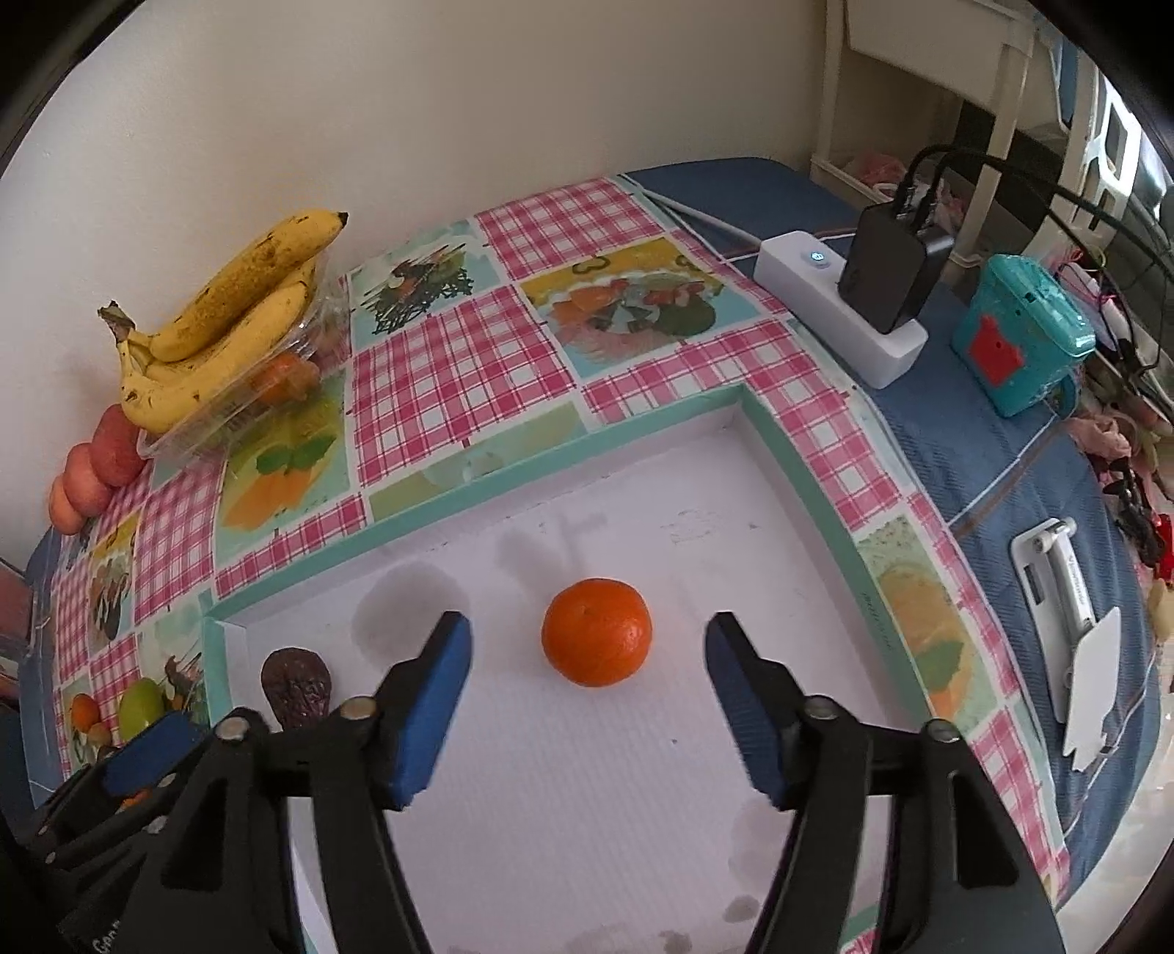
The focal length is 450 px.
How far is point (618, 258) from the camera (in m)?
0.279
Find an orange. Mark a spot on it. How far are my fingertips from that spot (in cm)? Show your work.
Where the fingertips would meet: at (588, 628), depth ≈ 12.9 cm
Orange: at (596, 640), depth ≈ 14.4 cm
Ahead = object depth - fingertip depth = 14.4 - 12.9 = 1.5 cm
Right of the fingertips ≈ 0.3 cm
Down from the fingertips ≈ 0.8 cm
Total distance = √(ahead² + right² + down²) = √(1.5² + 0.3² + 0.8²) = 1.7 cm
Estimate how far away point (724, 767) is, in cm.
14.6
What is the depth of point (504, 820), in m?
0.146
